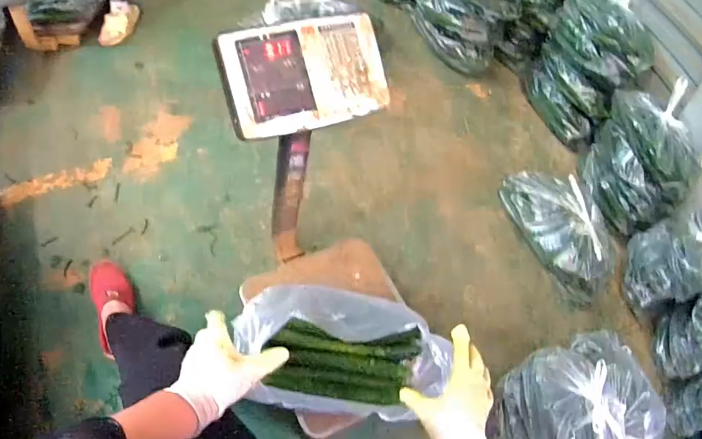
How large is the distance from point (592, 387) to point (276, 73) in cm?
82.0

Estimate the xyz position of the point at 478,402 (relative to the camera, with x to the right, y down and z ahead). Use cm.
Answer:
(17.0, 21.6, 51.2)

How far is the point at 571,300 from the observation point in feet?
3.688

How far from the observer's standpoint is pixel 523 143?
4.700ft

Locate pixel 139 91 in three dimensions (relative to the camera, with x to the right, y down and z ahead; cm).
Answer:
(-62.3, -40.2, 122.1)

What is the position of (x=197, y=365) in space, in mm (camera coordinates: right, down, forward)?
(-154, 153, 430)

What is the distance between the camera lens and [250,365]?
0.463 m

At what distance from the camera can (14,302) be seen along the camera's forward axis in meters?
0.800

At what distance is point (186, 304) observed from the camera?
0.883 meters

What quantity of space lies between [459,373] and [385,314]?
190mm

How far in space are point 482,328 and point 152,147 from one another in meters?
0.965

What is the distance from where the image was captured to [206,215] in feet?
3.358

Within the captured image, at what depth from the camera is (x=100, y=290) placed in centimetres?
81.6

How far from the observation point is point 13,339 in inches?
29.96

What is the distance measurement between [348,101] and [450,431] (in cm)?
45.9

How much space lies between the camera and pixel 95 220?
0.952 m
